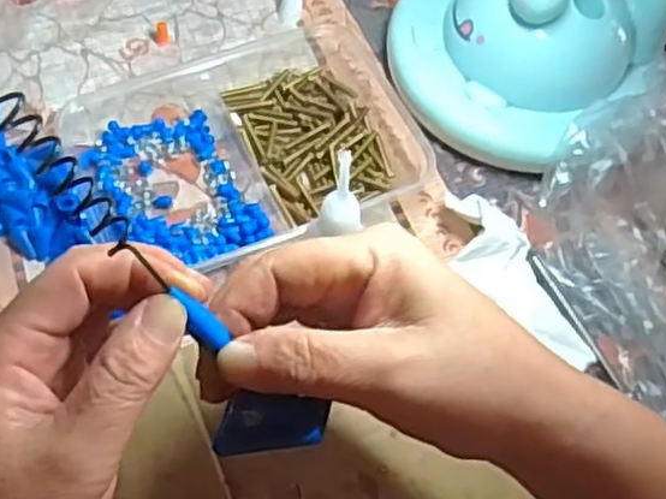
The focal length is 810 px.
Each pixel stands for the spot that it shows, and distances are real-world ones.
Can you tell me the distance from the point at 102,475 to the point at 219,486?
12.7 cm

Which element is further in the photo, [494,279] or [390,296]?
[494,279]

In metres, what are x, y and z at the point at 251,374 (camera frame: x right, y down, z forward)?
(-0.025, 0.038, 0.252)

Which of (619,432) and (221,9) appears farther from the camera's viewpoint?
(221,9)

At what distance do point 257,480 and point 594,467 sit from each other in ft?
0.462

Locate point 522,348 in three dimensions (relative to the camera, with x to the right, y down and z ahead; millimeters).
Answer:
(58, 30, 264)

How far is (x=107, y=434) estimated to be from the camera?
225 millimetres

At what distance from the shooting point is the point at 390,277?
10.22 inches

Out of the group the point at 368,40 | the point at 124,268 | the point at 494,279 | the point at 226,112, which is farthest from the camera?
the point at 368,40

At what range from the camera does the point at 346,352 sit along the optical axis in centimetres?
24.9

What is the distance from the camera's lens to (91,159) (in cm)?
40.4

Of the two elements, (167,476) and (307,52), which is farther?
(307,52)

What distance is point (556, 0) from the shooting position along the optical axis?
0.392 metres

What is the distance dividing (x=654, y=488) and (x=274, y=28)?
31.8cm

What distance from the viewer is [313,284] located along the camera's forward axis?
0.860 ft

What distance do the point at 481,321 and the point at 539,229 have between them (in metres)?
0.181

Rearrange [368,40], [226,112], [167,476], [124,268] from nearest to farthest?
[124,268] → [167,476] → [226,112] → [368,40]

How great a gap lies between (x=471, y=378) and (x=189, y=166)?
0.722ft

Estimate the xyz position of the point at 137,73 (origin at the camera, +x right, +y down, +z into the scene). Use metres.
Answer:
(-0.110, -0.099, 0.443)

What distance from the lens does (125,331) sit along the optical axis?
0.237m

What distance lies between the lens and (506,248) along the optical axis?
15.25 inches

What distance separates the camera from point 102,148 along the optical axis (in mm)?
410

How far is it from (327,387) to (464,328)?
1.80 inches
